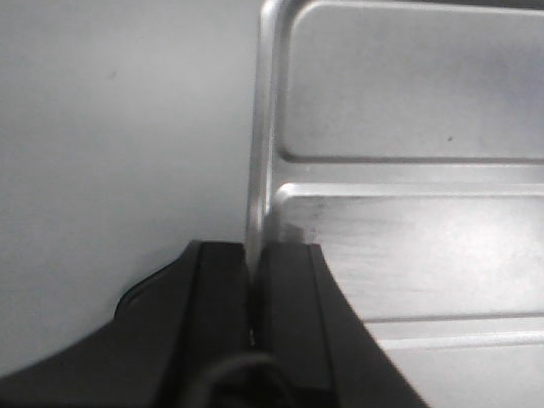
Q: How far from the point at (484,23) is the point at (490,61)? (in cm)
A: 1.0cm
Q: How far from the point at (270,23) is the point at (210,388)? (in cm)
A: 7.9cm
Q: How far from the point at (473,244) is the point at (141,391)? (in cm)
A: 11.5cm
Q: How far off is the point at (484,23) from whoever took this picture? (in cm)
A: 12.6cm
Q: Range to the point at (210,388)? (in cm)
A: 7.5cm
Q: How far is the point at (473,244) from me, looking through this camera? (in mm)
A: 149mm
